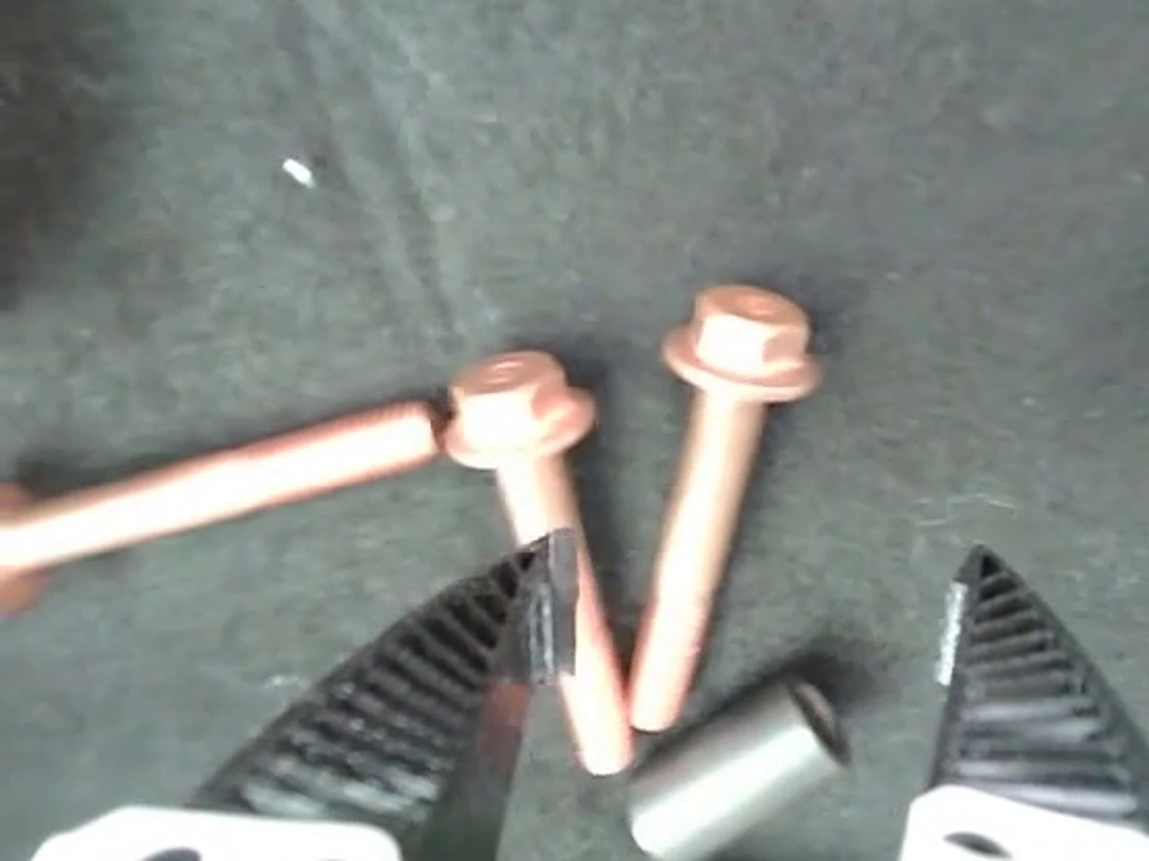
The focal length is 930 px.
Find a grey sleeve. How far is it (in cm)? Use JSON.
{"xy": [735, 779], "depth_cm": 15.4}
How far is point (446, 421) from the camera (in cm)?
13.9
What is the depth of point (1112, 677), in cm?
16.7
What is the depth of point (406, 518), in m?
0.14
